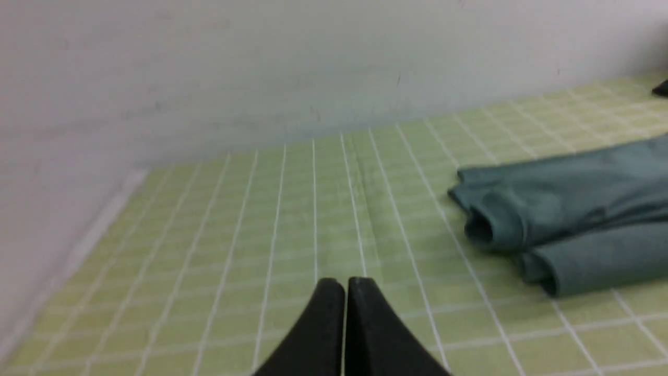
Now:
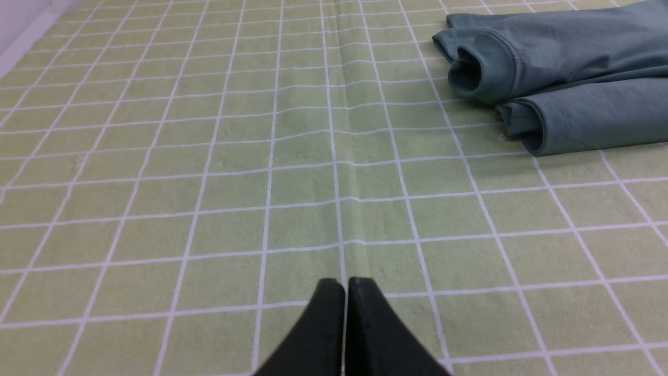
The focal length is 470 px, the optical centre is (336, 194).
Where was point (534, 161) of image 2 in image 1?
[554, 304]
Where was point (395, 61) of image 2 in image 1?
[417, 216]
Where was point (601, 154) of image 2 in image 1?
[615, 293]
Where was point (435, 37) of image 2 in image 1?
[449, 190]
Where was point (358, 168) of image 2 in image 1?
hidden
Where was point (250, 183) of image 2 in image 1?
hidden
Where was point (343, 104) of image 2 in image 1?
[375, 259]
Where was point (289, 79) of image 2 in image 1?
[326, 239]
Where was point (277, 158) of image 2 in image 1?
hidden
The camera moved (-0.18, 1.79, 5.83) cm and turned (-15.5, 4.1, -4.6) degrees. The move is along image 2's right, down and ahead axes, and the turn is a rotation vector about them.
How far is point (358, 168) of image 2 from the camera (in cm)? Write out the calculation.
Same point in image 1: hidden, so can't triangulate
Depth by eye ~ 34.8 cm
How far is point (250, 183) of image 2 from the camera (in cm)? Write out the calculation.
Same point in image 1: hidden, so can't triangulate
Depth by eye ~ 34.0 cm
